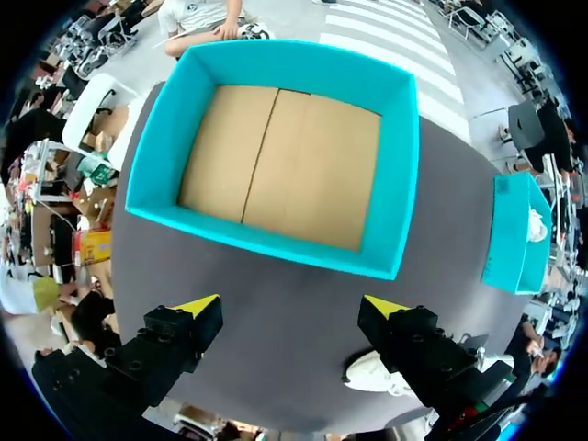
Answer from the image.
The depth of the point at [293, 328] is 13.6 in.
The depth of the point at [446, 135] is 12.5 in.
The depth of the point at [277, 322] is 13.6 in.
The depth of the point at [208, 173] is 13.1 in.
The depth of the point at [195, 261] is 13.6 in.
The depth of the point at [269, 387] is 13.9 in.
